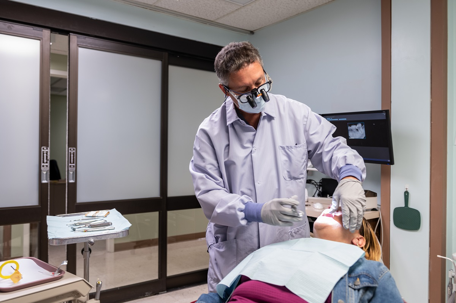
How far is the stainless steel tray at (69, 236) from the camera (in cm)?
160.5
